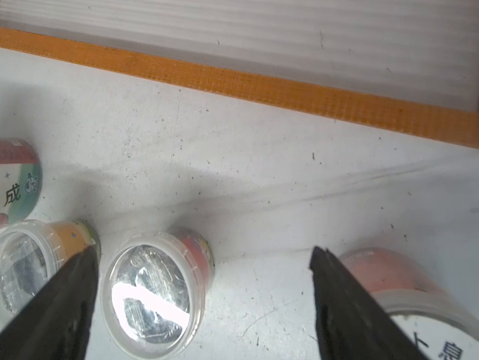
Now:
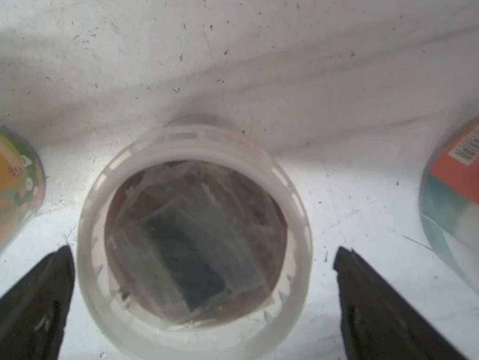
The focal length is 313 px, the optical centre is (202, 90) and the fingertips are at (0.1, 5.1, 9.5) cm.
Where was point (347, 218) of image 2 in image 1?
[270, 314]
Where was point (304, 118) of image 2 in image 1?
[241, 238]
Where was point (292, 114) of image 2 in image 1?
[235, 234]
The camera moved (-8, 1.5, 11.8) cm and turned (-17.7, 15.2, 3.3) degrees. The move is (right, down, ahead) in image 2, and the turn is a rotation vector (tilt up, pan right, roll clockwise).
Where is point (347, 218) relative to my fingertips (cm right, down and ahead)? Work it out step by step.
Same point in image 1: (270, 314)
Lens distortion: small
Corrected for the turn = (270, 314) rotated by (17.7, -15.2, -3.3) degrees = (190, 186)
Parallax in x = 190 - 347 = -157 px
Pixels from centre = 190 - 202 = -12 px
Depth = (focal length · move right - pixels from centre · move ahead) / parallax = (313 · (-8) - (-12) · 11.8) / (-157) = (-2504 - (-141.6)) / (-157) = -2362.4 / (-157) = 15.0 cm
Right of the camera ≈ 7.0 cm
Down from the camera ≈ 5.7 cm
From the fingertips = (right, down, depth) - fingertips = (7.0, 5.7, 15.0) - (0.1, 5.1, 9.5) = (6.9, 0.6, 5.5) cm
Between the fingers? no
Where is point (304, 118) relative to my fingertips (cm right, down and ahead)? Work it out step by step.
Same point in image 1: (241, 238)
Lens distortion: small
Corrected for the turn = (241, 238) rotated by (17.7, -15.2, -3.3) degrees = (162, 131)
Parallax in x = 162 - 304 = -142 px
Pixels from centre = 162 - 202 = -40 px
Depth = (focal length · move right - pixels from centre · move ahead) / parallax = (313 · (-8) - (-40) · 11.8) / (-142) = (-2504 - (-472)) / (-142) = -2032 / (-142) = 14.3 cm
Right of the camera = (x - centre x) · depth / focal length = (304 - 202) · 14.3 / 313 = 4.7 cm
Down from the camera = (y - centre y) · depth / focal length = (118 - 90) · 14.3 / 313 = 1.3 cm
From the fingertips = (right, down, depth) - fingertips = (4.7, 1.3, 14.3) - (0.1, 5.1, 9.5) = (4.6, -3.8, 4.8) cm
Between the fingers? no
